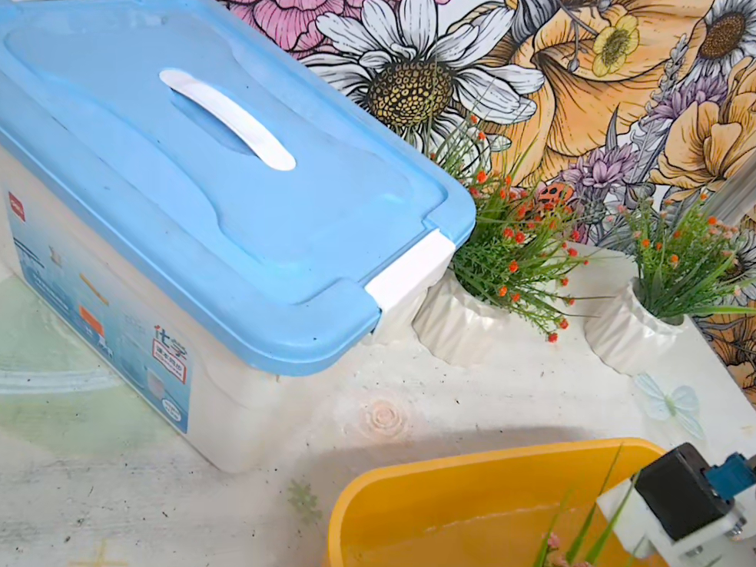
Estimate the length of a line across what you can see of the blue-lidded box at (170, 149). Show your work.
Physical span ≈ 26.2 cm
Edges: (36, 291), (271, 43)
Span in the image = sqrt((271 - 36)^2 + (291 - 43)^2) = 342 px
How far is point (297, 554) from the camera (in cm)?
37.0
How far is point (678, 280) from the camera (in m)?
0.600
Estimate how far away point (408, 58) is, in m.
0.595
